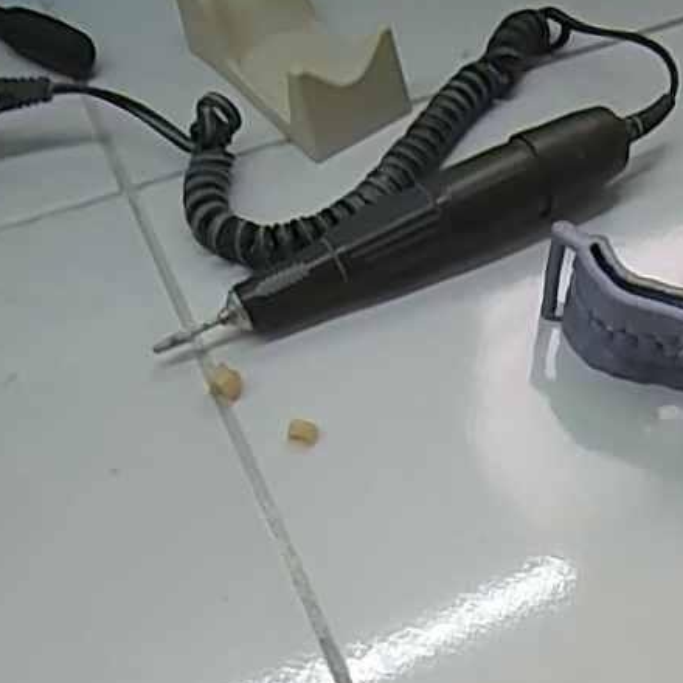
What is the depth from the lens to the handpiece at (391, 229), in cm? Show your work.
Edges: (155, 352), (631, 122)
True size across the view ≈ 17.7 cm
Size in the image = √((631 - 155)² + (352 - 122)²) = 529 px
Focal length ≈ 920 px
Distance = focal length × true size / size in the image = 920 × 17.7 / 529 = 30.8 cm
